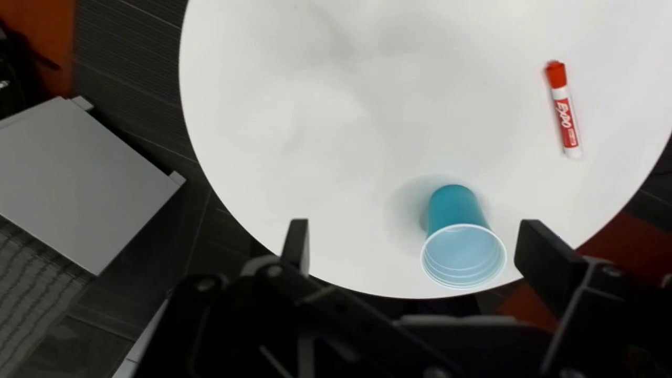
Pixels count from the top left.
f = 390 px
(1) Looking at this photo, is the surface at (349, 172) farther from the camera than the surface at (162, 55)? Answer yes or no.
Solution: No
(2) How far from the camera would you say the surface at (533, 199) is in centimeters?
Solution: Its depth is about 52.1 cm.
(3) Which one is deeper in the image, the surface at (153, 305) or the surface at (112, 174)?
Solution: Looks like the surface at (153, 305).
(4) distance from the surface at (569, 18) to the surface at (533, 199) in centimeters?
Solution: approx 22.6 cm
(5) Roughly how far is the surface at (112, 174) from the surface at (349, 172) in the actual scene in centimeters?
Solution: Estimated: 105.3 cm.
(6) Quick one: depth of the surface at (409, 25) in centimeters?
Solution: It's roughly 43.4 cm from the lens.
